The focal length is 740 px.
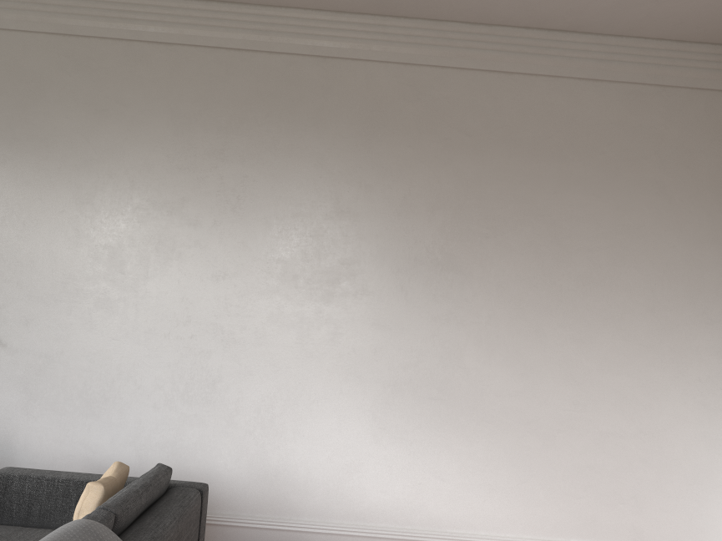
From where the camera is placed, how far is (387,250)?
5478mm

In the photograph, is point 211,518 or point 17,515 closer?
point 17,515

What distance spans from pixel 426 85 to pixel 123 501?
370cm

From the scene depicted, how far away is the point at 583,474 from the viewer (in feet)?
17.7

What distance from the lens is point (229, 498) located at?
17.3ft

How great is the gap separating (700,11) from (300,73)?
280cm

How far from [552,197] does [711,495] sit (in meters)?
2.47

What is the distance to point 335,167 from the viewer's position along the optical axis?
5.52 metres

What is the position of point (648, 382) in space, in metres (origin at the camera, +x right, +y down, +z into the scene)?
(2.12, 0.83, 5.46)

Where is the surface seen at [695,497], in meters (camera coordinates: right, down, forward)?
(2.45, 1.66, 5.40)

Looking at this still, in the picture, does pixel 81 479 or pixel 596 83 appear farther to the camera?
pixel 596 83

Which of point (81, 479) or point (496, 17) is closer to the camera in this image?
point (81, 479)

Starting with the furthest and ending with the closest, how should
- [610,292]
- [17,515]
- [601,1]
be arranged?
[610,292], [601,1], [17,515]

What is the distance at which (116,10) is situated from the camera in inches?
218

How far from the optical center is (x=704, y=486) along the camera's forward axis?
17.7 ft

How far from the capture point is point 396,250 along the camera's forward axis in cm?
548

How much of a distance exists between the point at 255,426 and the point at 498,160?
2.65 m

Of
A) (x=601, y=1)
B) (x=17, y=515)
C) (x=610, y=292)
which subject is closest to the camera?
(x=17, y=515)

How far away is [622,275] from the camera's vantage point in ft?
18.1

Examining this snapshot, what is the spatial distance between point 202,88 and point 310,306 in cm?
181

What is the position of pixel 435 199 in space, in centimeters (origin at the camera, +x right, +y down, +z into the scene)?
(55, -52, 552)

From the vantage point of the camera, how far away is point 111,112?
18.0 ft

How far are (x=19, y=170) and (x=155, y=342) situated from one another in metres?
1.62
